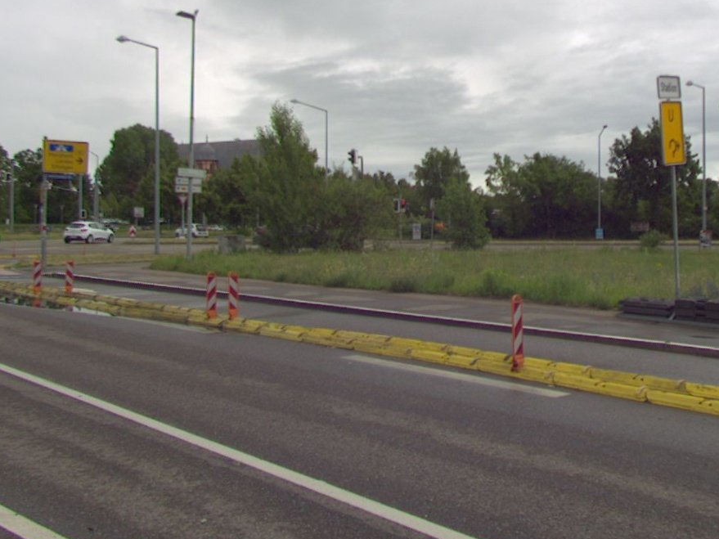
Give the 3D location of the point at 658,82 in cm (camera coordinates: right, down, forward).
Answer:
(422, -256, 1102)

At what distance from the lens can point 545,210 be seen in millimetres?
77541

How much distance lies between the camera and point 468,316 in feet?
43.0

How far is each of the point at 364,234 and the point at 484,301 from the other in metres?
20.6

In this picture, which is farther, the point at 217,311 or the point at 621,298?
the point at 217,311

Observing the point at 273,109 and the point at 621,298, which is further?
the point at 273,109

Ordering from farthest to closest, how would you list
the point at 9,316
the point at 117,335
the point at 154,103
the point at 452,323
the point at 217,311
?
the point at 154,103 → the point at 217,311 → the point at 9,316 → the point at 452,323 → the point at 117,335

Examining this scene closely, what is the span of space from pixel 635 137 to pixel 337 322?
63.3 meters

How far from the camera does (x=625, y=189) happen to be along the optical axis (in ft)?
235

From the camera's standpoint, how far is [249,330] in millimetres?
11789

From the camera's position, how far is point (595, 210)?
76116 millimetres

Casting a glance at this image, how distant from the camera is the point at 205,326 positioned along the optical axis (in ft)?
41.4

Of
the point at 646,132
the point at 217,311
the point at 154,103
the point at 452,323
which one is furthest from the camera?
the point at 646,132

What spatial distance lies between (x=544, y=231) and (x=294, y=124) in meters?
48.1

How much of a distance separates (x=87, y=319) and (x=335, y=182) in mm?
22939

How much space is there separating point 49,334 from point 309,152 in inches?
946

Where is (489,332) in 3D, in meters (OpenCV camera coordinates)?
(1.86, 0.86, 11.53)

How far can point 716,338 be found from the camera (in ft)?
33.7

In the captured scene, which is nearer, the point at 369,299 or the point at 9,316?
the point at 9,316

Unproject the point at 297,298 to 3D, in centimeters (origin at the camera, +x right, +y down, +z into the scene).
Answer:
(-118, 54, 1635)

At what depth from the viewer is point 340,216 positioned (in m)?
32.8

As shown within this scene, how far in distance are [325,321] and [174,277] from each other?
34.7ft

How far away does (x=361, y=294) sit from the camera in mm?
16807
